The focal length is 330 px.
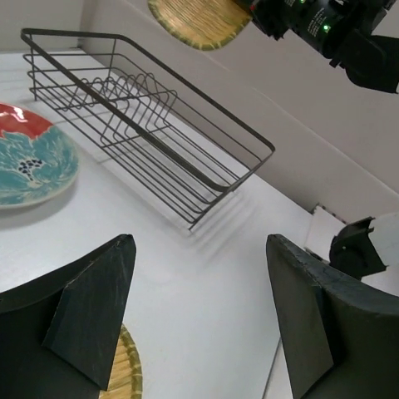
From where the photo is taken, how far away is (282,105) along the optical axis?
2.337 feet

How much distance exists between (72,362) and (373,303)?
0.249 feet

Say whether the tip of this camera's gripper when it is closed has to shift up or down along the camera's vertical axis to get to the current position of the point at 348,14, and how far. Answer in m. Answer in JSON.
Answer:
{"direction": "up", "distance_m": 0.236}

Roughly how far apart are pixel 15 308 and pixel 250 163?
2.446ft

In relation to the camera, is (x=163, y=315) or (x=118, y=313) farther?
(x=163, y=315)

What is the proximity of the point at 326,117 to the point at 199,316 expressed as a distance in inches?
19.91

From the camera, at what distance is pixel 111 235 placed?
1.413ft

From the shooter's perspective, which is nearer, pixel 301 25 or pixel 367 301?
pixel 367 301

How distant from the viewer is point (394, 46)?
0.354 m

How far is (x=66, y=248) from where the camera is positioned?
388 millimetres

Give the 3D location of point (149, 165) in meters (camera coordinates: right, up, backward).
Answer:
(-0.089, 0.061, -0.583)

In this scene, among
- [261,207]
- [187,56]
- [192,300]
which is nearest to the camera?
[192,300]

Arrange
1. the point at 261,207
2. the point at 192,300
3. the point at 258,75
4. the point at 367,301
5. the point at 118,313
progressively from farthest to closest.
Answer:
the point at 258,75
the point at 261,207
the point at 192,300
the point at 118,313
the point at 367,301

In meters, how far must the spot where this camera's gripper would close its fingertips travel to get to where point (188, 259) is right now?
0.316

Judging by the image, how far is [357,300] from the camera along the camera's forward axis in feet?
0.231

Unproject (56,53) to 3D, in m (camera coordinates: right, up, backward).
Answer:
(-0.323, 0.329, -0.746)

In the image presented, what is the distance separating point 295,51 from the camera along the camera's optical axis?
2.148 ft

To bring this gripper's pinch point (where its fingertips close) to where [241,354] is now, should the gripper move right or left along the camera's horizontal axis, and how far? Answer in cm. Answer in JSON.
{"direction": "right", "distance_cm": 5.0}

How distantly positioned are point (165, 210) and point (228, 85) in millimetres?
389

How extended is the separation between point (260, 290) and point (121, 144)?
0.347 metres

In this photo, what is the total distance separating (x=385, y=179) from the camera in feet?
2.224

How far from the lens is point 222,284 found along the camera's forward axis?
0.452 m

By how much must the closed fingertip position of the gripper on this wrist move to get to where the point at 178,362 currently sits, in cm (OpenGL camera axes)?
(-2.2, -15.5, -19.5)

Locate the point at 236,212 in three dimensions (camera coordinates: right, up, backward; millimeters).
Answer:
(68, -24, -596)

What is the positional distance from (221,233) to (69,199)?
0.772 feet

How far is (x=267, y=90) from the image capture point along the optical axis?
71.4cm
